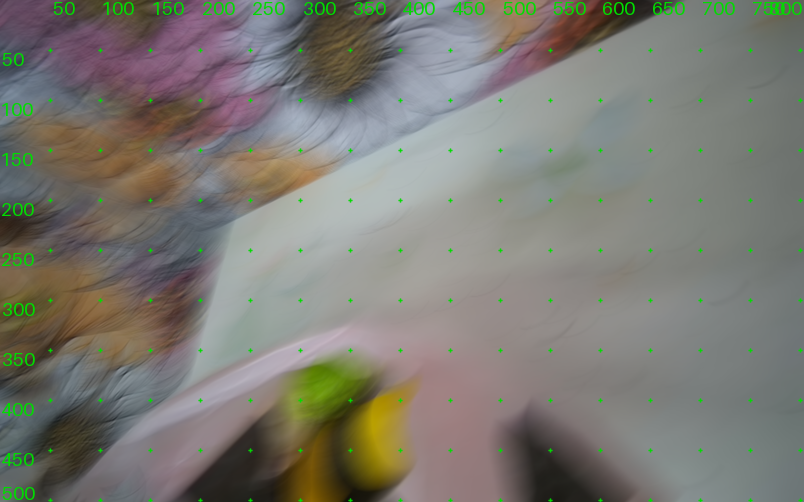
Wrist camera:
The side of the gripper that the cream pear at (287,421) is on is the left.
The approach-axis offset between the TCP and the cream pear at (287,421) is 12.5 cm.
